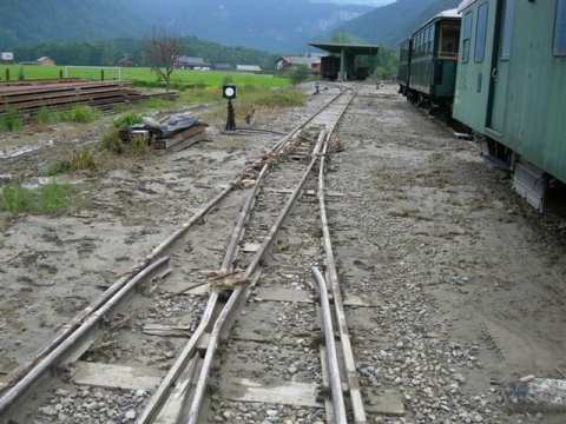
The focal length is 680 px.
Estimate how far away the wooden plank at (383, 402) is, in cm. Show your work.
Edge pixels: (365, 404), (404, 404)
Physical size ≈ 22.0 cm
Size in the image = 404 − 365 = 39 px
Depth = focal length × physical size / size in the image = 680 × 22.0 / 39 = 383.6 cm
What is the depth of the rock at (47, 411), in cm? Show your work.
Edge pixels: (38, 411), (60, 411)
Physical size ≈ 11.5 cm
Size in the image = 60 − 38 = 22 px
Depth = focal length × physical size / size in the image = 680 × 11.5 / 22 = 355.5 cm
